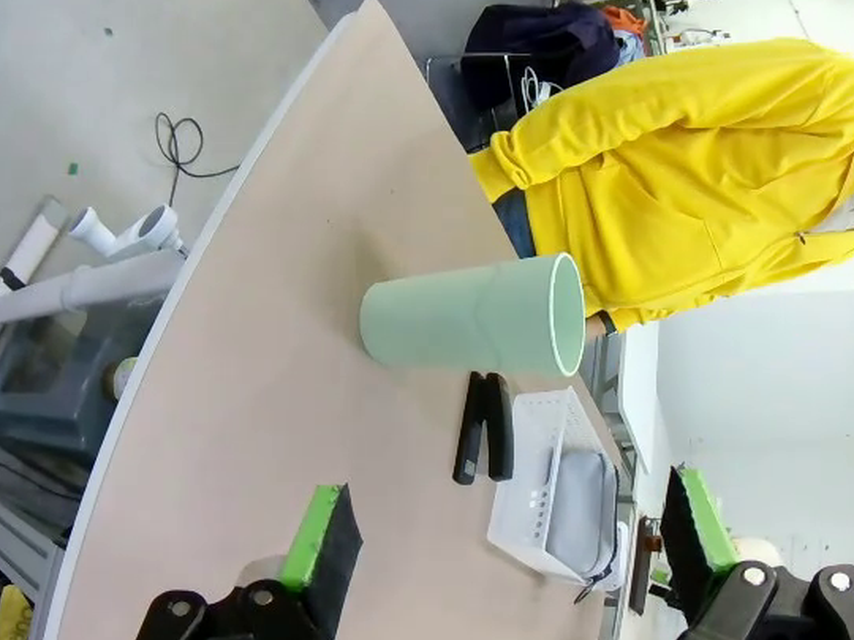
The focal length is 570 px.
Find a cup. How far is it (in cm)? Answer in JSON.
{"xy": [475, 313], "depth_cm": 38.9}
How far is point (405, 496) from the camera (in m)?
0.493
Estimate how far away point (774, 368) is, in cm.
284.9
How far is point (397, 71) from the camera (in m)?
0.503
